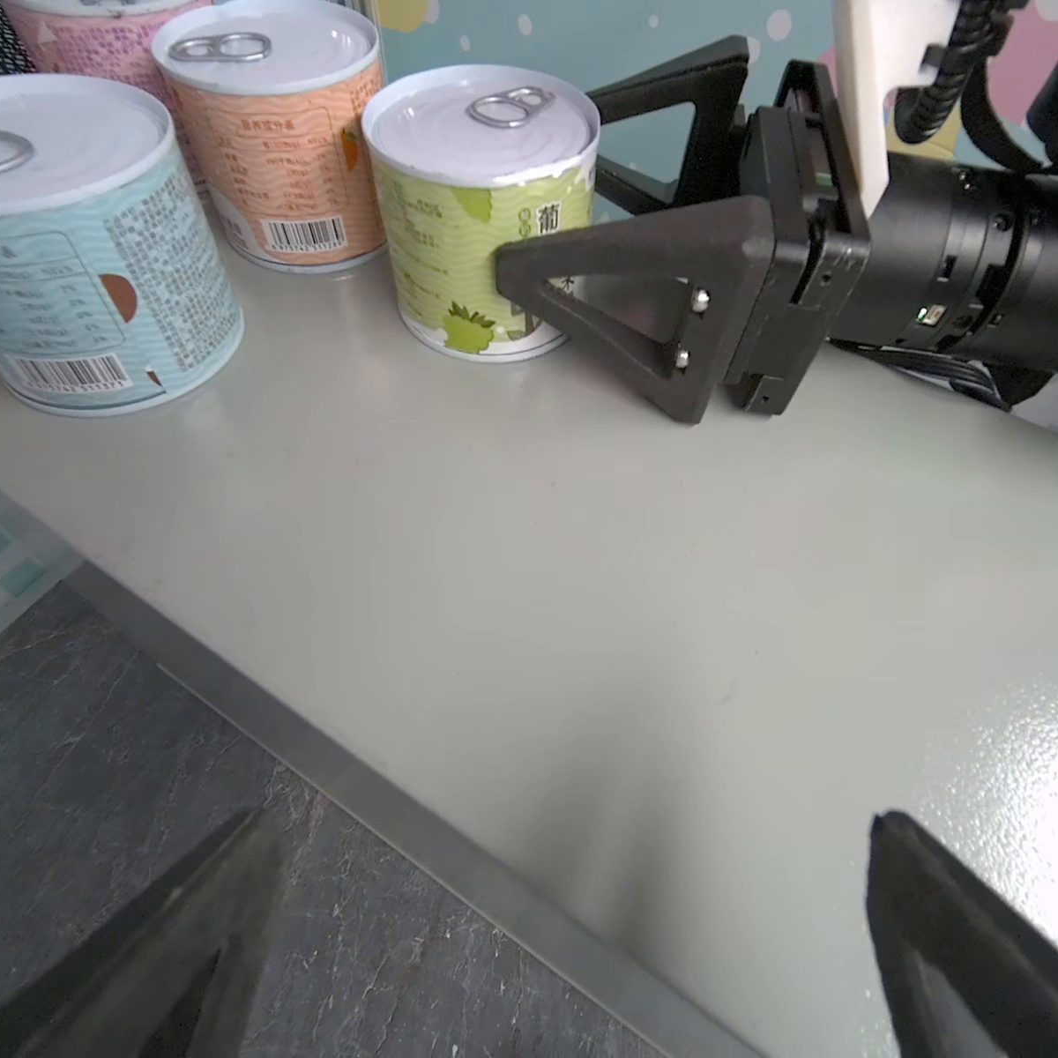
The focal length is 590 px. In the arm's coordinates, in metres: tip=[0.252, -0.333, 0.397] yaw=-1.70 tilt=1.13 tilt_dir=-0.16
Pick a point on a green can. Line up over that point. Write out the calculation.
Green can: pixel (484, 137)
Where the gripper would land: (554, 889)
Offset right in the picture ≈ -0.025 m
Offset up in the picture ≈ 0.179 m
Picture right, in the arm's axes = (cos(yaw), sin(yaw)) = (cos(-1.70), sin(-1.70)) = (-0.129, -0.992)
Picture up, in the arm's axes = (-sin(yaw), cos(yaw)) = (0.992, -0.129)
Move = offset right × picture right + offset up × picture up = -0.025 × (-0.129, -0.992) + 0.179 × (0.992, -0.129) = (0.181, 0.002) m
Target = tip + move = (0.252, -0.333) + (0.181, 0.002) = (0.433, -0.331) m
Length of the move = √(0.181² + 0.002²) = 0.181 m
Already lined up (within 0.02 m)? 0.181 ≥ 0.02, so no
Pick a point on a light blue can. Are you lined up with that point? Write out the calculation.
Light blue can: pixel (26, 182)
Where the gripper would land: (554, 889)
Offset right in the picture ≈ -0.138 m
Offset up in the picture ≈ 0.137 m
Picture right, in the arm's axes = (cos(yaw), sin(yaw)) = (cos(-1.70), sin(-1.70)) = (-0.129, -0.992)
Picture up, in the arm's axes = (-sin(yaw), cos(yaw)) = (0.992, -0.129)
Move = offset right × picture right + offset up × picture up = -0.138 × (-0.129, -0.992) + 0.137 × (0.992, -0.129) = (0.154, 0.119) m
Target = tip + move = (0.252, -0.333) + (0.154, 0.119) = (0.406, -0.214) m
Length of the move = √(0.154² + 0.119²) = 0.195 m
Lined up (within 0.02 m)? 0.195 ≥ 0.02, so no
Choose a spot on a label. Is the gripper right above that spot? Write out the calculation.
Label: pixel (449, 226)
Where the gripper would land: (554, 889)
Offset right in the picture ≈ -0.034 m
Offset up in the picture ≈ 0.155 m
Picture right, in the arm's axes = (cos(yaw), sin(yaw)) = (cos(-1.70), sin(-1.70)) = (-0.129, -0.992)
Picture up, in the arm's axes = (-sin(yaw), cos(yaw)) = (0.992, -0.129)
Move = offset right × picture right + offset up × picture up = -0.034 × (-0.129, -0.992) + 0.155 × (0.992, -0.129) = (0.158, 0.014) m
Target = tip + move = (0.252, -0.333) + (0.158, 0.014) = (0.410, -0.319) m
Length of the move = √(0.158² + 0.014²) = 0.159 m
Lined up (within 0.02 m)? 0.159 ≥ 0.02, so no
